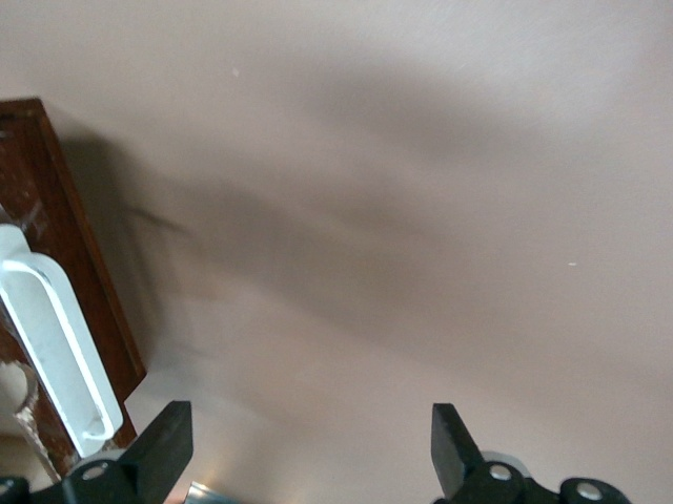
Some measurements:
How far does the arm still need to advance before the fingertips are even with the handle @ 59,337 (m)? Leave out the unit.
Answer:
0.165
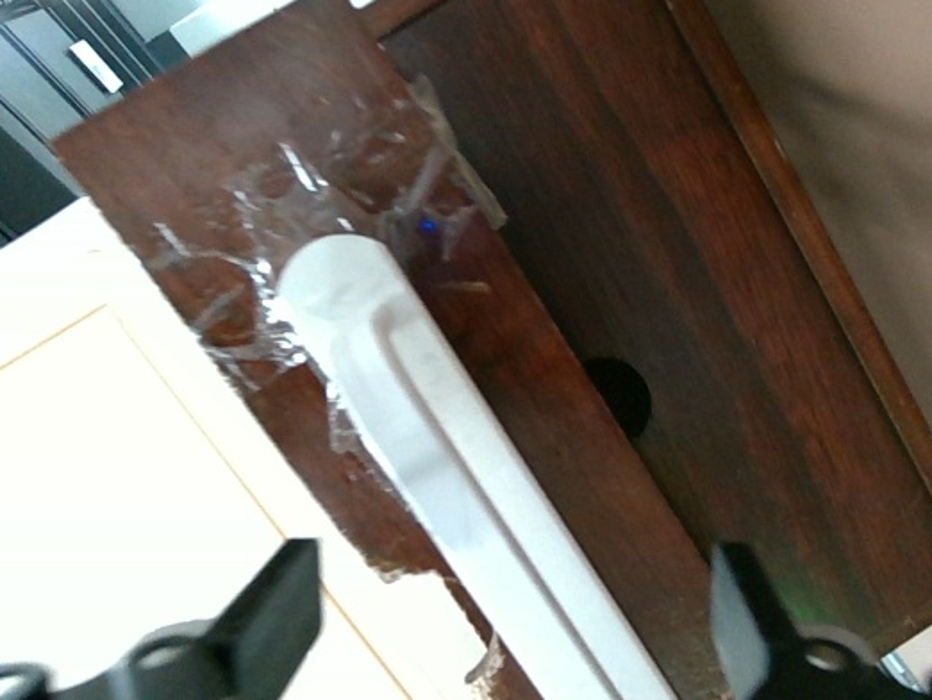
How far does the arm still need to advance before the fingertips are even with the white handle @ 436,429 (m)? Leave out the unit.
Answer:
0.032
